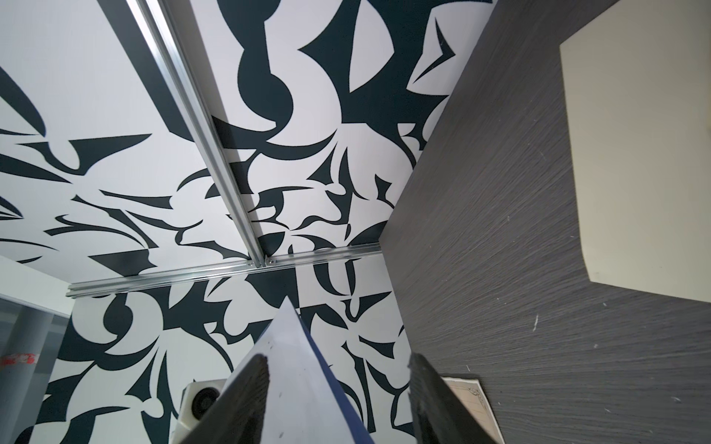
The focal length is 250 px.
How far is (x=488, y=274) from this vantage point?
37.0 centimetres

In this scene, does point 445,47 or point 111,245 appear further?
point 111,245

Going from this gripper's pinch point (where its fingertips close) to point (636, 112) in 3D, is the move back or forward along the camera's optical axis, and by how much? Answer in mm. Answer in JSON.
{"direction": "forward", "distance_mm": 102}

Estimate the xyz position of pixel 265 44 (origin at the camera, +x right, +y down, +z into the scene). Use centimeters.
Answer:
(-10.3, -22.7, 33.6)

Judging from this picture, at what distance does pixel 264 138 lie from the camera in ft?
1.474

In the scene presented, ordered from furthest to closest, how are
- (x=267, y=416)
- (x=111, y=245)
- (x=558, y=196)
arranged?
1. (x=111, y=245)
2. (x=558, y=196)
3. (x=267, y=416)

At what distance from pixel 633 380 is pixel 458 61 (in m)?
0.416

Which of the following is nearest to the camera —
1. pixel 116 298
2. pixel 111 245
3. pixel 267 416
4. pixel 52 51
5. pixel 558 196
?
pixel 267 416

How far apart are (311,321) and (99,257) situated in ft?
1.873

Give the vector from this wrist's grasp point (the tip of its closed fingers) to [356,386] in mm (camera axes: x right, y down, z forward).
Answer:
(39, 370, 596)

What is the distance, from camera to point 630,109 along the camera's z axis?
0.200m

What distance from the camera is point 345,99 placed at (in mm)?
422

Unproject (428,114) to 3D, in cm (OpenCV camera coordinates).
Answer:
(16.3, -19.4, 47.2)

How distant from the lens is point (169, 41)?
0.297m

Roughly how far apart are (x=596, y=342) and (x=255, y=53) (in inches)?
19.71

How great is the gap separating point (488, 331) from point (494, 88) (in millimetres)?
325

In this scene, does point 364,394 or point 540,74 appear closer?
point 540,74

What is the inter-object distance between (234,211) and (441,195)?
428mm

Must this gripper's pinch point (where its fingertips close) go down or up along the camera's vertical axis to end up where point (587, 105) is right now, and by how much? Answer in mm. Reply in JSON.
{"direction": "up", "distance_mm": 153}

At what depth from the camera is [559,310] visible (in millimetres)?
272

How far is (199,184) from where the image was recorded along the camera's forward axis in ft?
1.635

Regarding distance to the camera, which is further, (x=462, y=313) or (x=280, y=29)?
(x=462, y=313)

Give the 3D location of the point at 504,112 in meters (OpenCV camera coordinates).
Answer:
(0.207, -0.133, 0.317)

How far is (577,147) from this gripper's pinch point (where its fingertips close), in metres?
0.293

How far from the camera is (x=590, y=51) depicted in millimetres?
222

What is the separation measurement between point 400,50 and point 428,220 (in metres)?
0.295

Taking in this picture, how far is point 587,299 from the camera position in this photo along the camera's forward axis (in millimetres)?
244
